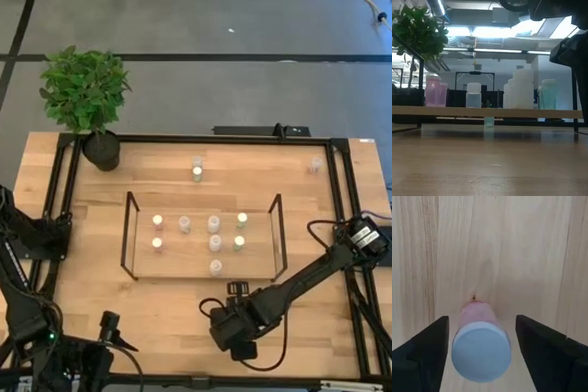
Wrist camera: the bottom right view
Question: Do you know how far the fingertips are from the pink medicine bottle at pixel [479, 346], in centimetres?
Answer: Roughly 3.3 centimetres

